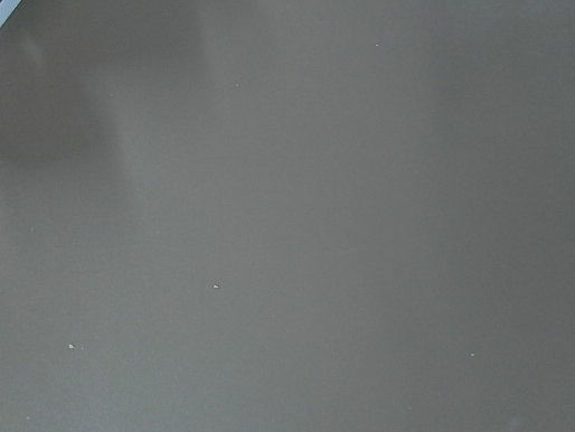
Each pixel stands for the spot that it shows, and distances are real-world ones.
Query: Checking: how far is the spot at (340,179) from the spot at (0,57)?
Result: Straight line: 25.6cm.
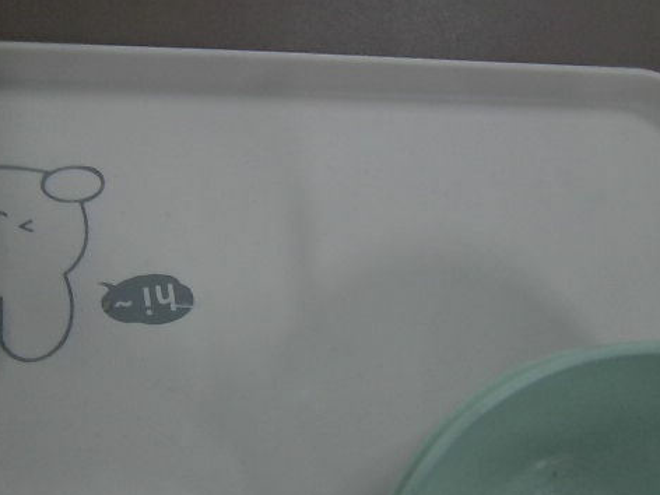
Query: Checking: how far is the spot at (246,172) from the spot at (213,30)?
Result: Straight line: 5.2cm.
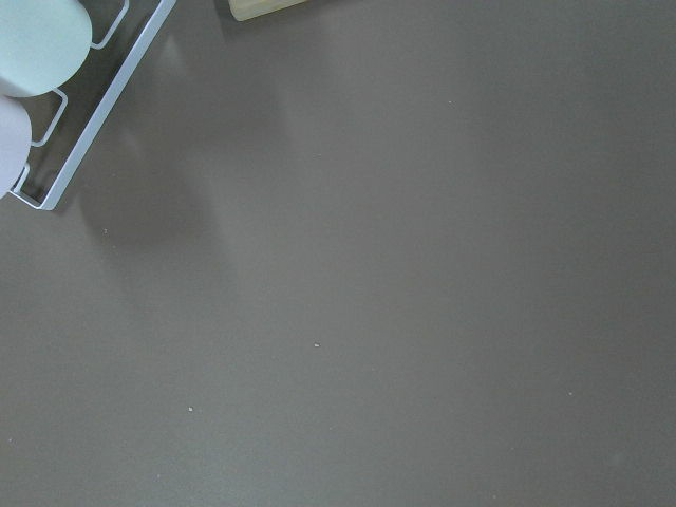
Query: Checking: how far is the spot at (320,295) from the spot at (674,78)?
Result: Straight line: 29.8cm.
